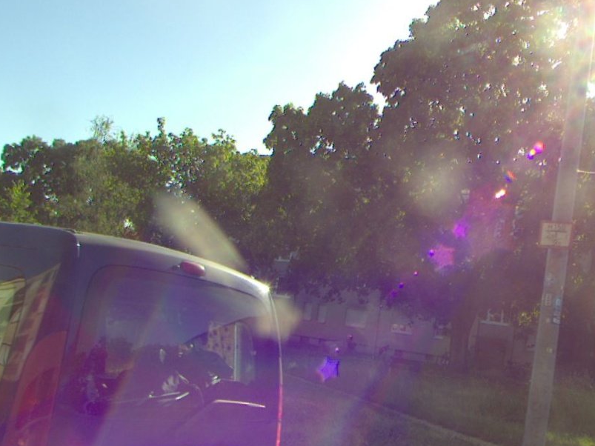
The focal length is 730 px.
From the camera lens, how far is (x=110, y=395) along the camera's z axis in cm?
322

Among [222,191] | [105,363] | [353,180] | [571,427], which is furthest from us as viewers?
[222,191]

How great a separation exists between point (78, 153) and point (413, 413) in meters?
69.5

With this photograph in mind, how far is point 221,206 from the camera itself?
41.9 m

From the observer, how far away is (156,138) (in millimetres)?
43813

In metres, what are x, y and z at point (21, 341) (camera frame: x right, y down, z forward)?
(-1.00, 0.42, 2.73)

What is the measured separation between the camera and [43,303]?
278 cm

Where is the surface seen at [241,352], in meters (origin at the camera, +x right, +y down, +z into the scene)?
(-0.26, 0.58, 3.41)

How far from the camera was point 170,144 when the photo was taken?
4461cm

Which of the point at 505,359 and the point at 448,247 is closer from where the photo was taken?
the point at 448,247

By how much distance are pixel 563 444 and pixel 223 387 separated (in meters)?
7.85

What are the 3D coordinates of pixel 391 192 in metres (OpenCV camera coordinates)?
(3.53, -1.05, 27.35)

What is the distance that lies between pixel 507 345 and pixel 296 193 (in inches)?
950

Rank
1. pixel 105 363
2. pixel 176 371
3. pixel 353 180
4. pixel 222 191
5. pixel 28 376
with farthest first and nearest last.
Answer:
pixel 222 191
pixel 353 180
pixel 176 371
pixel 105 363
pixel 28 376

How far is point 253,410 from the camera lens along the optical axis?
134 inches

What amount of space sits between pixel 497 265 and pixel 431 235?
4.97 metres

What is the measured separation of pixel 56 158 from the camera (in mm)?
75646

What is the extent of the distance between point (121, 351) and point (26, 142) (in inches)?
3074

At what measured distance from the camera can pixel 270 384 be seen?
354 centimetres

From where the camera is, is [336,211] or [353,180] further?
[336,211]

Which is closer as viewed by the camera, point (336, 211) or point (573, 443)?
point (573, 443)

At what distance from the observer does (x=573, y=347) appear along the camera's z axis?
127 ft

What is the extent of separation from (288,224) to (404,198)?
564cm
